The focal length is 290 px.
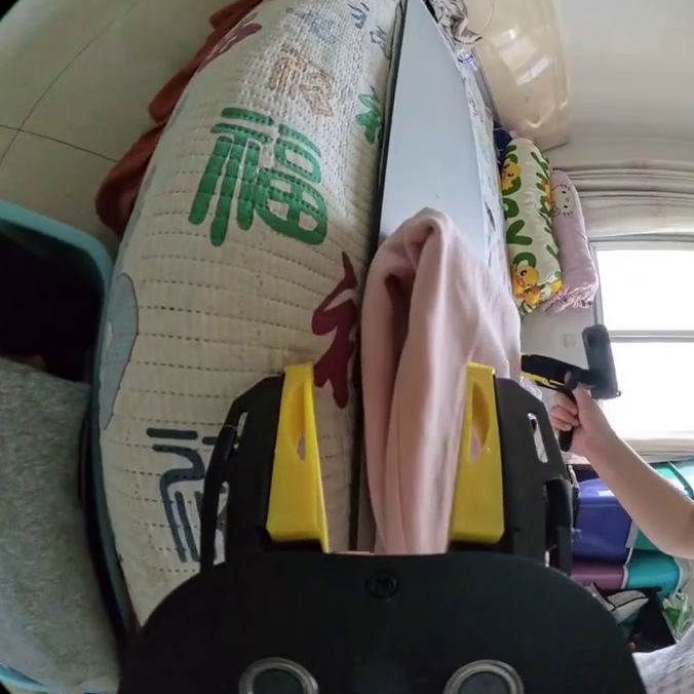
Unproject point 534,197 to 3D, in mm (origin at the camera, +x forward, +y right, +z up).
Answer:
(1340, 1072, 906)

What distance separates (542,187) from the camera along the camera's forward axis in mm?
1368

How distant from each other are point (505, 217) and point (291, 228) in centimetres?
164.1

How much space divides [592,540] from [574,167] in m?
2.757

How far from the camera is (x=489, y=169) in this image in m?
1.082

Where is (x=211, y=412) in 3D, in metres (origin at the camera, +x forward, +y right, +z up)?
(0.153, -0.077, -0.036)

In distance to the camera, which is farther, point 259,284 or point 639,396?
point 639,396

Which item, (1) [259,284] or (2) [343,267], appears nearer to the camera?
(1) [259,284]

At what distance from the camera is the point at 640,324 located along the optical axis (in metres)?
1.543

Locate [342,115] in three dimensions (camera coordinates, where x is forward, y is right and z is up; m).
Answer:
(0.249, -0.013, 0.243)

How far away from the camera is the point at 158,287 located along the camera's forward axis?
14.6 centimetres

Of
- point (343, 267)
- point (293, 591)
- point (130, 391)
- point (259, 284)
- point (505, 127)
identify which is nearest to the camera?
point (293, 591)

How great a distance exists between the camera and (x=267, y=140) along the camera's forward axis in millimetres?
181

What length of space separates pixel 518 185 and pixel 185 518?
1948mm

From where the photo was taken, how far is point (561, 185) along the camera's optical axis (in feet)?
4.587

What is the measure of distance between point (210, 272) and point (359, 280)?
0.127 meters

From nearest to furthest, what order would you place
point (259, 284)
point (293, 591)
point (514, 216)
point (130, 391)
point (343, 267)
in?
1. point (293, 591)
2. point (130, 391)
3. point (259, 284)
4. point (343, 267)
5. point (514, 216)

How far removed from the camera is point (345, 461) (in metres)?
0.219

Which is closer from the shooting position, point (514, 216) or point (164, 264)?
point (164, 264)

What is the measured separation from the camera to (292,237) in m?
0.192

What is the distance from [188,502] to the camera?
0.139 m

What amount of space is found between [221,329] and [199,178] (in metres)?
0.100

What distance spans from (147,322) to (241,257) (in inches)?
2.64
